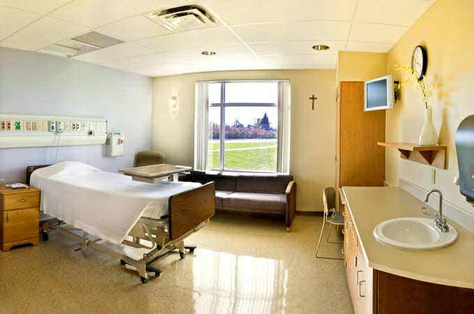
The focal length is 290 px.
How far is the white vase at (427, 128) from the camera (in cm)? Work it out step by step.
Edges: (428, 106), (428, 145)
Physical size: about 30.6 cm
Size in the image = 145 - 106 = 39 px
Depth = focal length * physical size / size in the image = 290 * 30.6 / 39 = 227.5 cm
